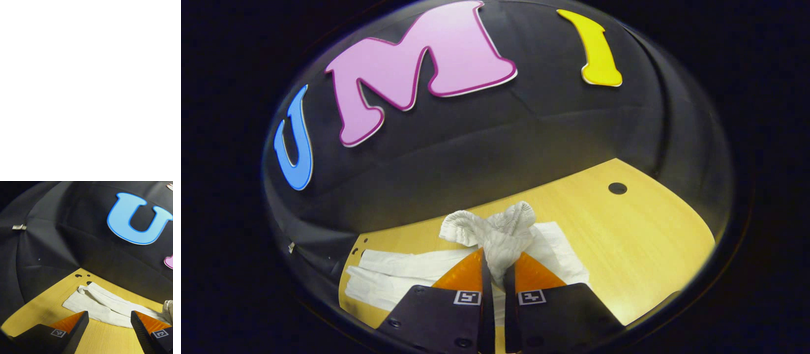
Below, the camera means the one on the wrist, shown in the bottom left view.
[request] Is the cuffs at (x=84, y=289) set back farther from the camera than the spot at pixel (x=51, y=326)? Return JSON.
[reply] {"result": true}
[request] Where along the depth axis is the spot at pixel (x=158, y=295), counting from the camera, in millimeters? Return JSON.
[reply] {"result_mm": 467}
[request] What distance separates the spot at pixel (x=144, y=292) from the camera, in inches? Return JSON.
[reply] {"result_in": 20.3}
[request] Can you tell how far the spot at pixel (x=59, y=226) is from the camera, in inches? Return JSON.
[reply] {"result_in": 20.0}
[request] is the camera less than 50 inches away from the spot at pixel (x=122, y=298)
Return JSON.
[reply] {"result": true}
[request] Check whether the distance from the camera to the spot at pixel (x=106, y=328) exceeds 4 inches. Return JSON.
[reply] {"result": true}
